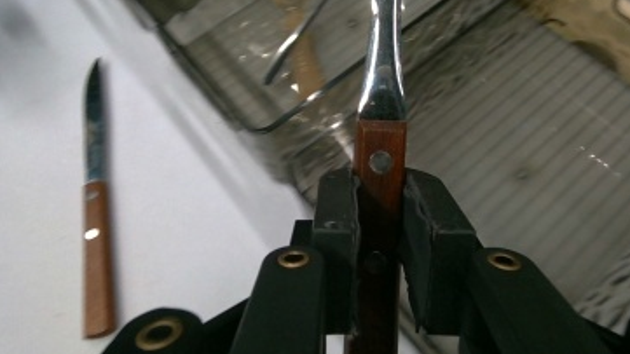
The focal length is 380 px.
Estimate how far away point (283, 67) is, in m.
0.290
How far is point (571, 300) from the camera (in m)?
0.218
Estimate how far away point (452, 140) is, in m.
0.259
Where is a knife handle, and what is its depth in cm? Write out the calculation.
Position in the image: (98, 253)
Edge pixels: (99, 182), (99, 335)
Span in pixels = 335 - 182 = 153 px
Physical span ≈ 9.6 cm
Depth = focal length · physical span / span in pixels = 380 · 9.6 / 153 = 23.8 cm
